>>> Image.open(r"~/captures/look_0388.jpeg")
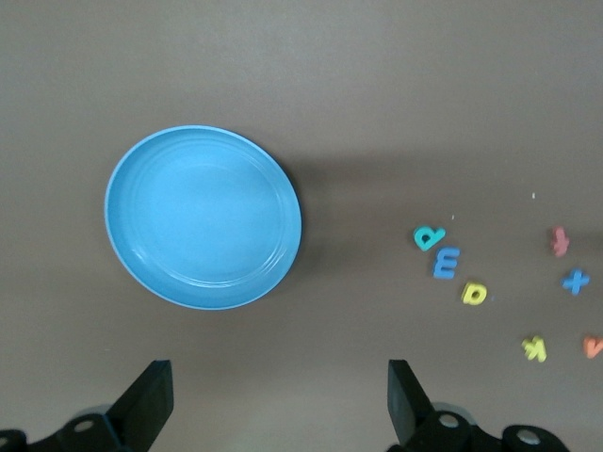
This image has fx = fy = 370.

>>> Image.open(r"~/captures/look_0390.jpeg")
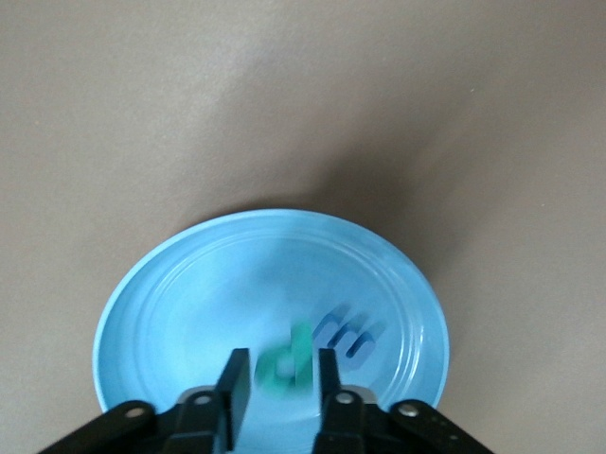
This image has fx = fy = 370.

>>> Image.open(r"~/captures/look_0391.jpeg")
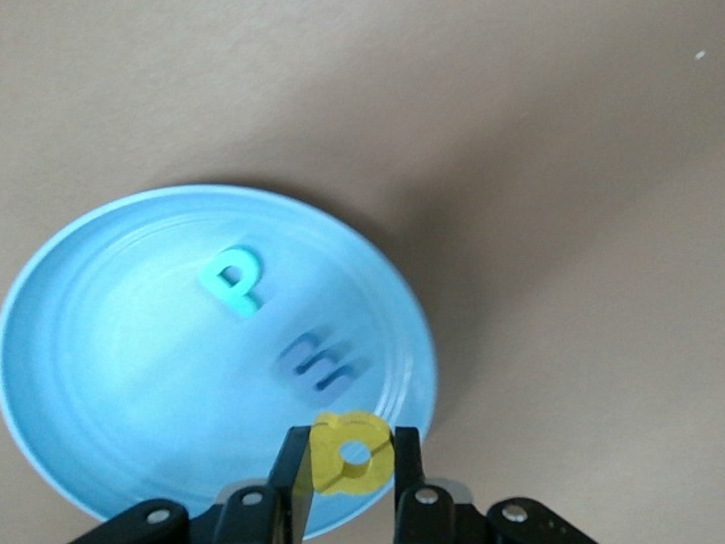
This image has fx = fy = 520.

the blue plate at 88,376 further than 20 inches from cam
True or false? false
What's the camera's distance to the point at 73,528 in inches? 11.8 inches
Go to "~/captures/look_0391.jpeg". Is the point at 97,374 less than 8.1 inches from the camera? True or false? false
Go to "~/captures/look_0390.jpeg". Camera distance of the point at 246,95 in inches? 7.2 inches
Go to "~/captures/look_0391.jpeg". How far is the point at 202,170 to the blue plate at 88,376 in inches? 4.7 inches
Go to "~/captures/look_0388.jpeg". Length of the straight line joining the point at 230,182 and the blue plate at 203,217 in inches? 1.9 inches
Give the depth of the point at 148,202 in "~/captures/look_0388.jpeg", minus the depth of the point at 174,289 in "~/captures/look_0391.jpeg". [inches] 5.3 inches
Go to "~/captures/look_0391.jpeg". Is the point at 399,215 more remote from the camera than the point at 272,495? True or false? true
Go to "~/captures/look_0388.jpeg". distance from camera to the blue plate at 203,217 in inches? 15.3 inches
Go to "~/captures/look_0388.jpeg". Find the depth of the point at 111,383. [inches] 18.4 inches
